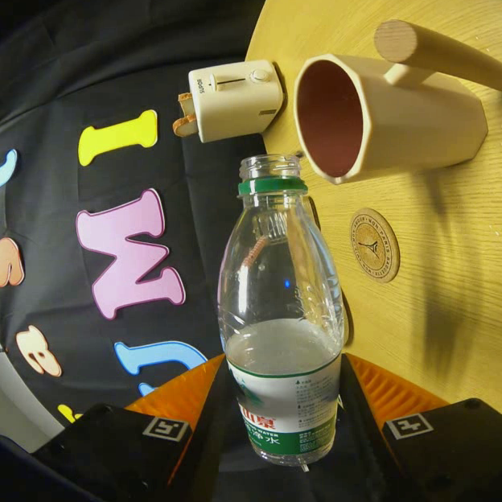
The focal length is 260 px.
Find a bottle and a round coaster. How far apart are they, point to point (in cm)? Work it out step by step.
Bottle: at (281, 303), depth ~ 10.3 cm
Round coaster: at (374, 241), depth ~ 29.0 cm
Gap in the image plane ~ 10.6 cm
Depth gap = 29.0 - 10.3 = 18.7 cm
Total distance = sqrt(gap in the image plane**2 + depth gap**2) = sqrt(10.6**2 + 18.7**2) = 21.5 cm
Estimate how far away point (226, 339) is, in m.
0.111
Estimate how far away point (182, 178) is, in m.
0.633
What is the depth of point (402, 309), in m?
0.268
